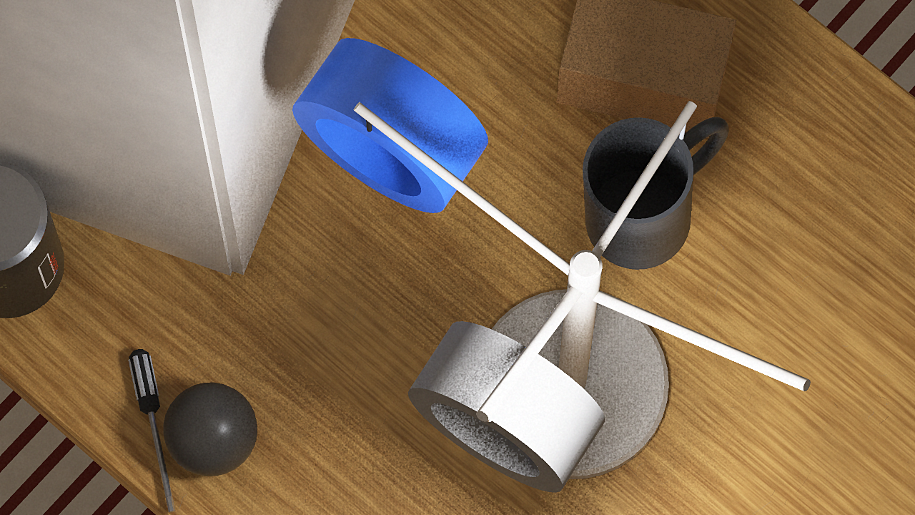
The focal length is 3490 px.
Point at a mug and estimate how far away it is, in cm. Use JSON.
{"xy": [670, 182], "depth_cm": 220.5}
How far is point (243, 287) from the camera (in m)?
2.30
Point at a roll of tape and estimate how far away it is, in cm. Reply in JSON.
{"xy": [399, 108], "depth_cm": 204.7}
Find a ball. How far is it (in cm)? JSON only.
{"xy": [210, 429], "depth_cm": 221.1}
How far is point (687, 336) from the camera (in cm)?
203.1
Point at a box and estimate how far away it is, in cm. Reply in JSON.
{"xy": [644, 60], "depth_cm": 227.9}
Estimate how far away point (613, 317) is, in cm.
228.1
